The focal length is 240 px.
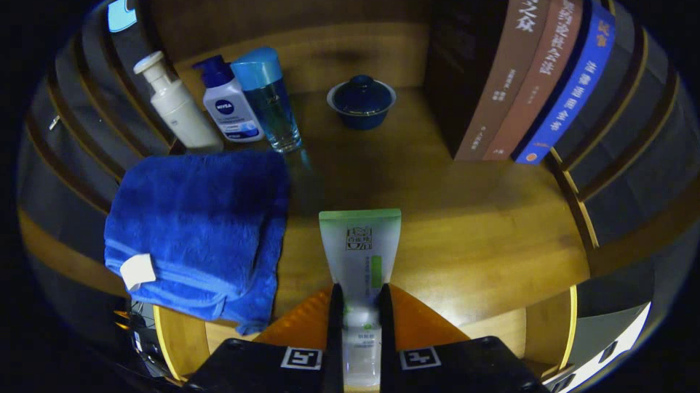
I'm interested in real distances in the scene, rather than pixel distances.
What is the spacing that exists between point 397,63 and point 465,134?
0.568 ft

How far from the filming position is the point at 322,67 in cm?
28.8

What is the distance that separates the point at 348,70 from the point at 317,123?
10.6 centimetres

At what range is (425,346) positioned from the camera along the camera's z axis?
2.59 inches

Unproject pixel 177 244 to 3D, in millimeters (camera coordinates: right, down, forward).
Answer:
(-137, 44, 148)

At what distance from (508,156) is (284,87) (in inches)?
10.14

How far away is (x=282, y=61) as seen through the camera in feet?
0.893

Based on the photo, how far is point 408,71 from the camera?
296 mm

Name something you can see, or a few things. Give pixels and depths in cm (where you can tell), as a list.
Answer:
- countertop (476, 226): 20.4 cm
- tube (359, 261)

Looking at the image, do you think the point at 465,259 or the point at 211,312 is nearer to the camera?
the point at 211,312

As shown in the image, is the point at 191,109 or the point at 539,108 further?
the point at 191,109

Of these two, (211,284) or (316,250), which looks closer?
(211,284)

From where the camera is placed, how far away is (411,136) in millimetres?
270

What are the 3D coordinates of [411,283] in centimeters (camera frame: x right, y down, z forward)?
(5.1, 8.5, 18.4)

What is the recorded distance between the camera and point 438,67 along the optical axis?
23.6 cm

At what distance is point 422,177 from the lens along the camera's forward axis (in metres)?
0.238

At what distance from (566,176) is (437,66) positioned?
22.5cm

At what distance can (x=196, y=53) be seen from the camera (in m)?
0.222
